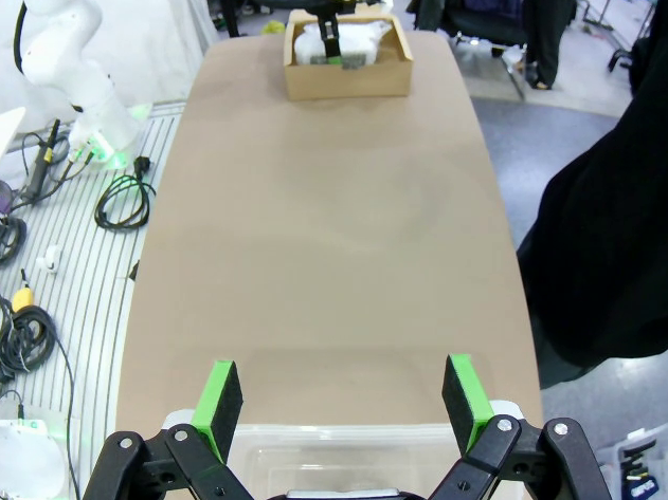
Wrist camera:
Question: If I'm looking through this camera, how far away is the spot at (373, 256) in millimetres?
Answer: Estimated at 565 mm.

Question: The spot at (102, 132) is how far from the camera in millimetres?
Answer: That's 797 mm.

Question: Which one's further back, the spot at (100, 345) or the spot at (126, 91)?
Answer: I'd go with the spot at (126, 91).

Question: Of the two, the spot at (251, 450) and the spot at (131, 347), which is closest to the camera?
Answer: Looks like the spot at (251, 450).

